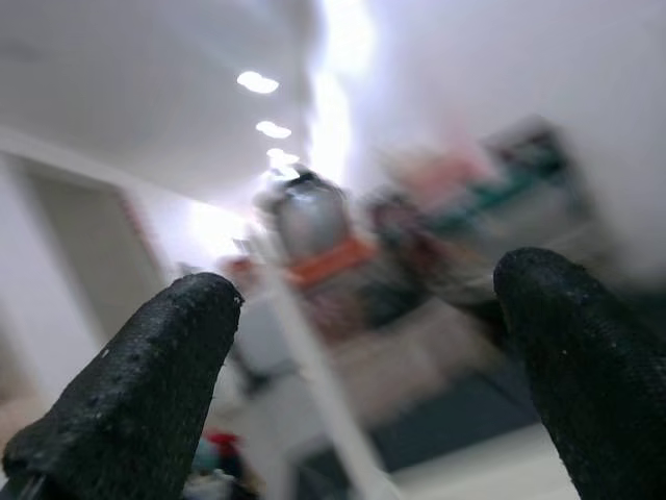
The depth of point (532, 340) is 3 in.
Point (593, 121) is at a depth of 32 in.
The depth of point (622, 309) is 3 in.
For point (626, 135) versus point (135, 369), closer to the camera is point (135, 369).
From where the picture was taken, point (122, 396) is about 2 in away.
